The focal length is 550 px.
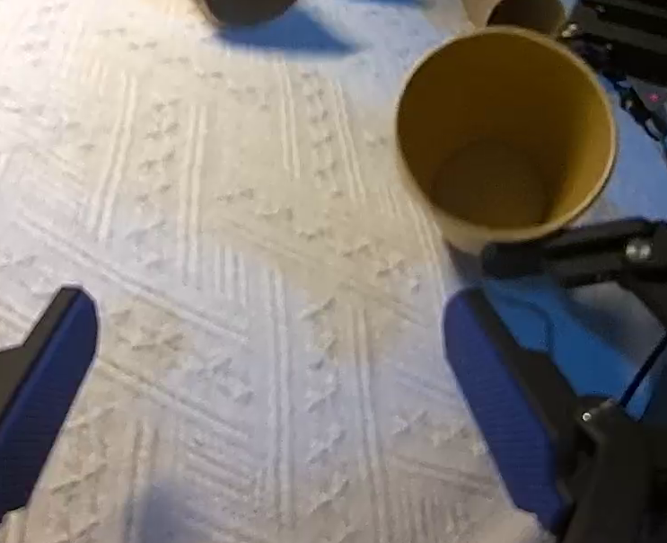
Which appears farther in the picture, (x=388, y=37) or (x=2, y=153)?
(x=388, y=37)

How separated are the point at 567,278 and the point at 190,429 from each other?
0.119 metres

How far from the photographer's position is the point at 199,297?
0.583ft

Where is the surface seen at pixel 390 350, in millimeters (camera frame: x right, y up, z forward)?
(21, -29, 202)

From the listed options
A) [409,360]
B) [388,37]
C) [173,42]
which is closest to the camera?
[409,360]

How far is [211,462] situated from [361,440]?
1.98 inches

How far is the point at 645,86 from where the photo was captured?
434mm

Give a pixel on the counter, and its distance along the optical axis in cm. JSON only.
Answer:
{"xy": [1, 159], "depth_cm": 16.4}

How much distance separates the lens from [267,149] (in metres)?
0.231

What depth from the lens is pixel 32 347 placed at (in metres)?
0.087

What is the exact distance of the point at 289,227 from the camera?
21.2cm

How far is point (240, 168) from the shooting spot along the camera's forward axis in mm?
217

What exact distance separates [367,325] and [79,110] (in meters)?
0.140

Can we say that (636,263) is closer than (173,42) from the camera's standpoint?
Yes

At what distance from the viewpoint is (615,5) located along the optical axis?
0.183 metres

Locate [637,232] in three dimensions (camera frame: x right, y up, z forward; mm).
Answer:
(92, 7, 148)

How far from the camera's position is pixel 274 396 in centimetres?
17.1
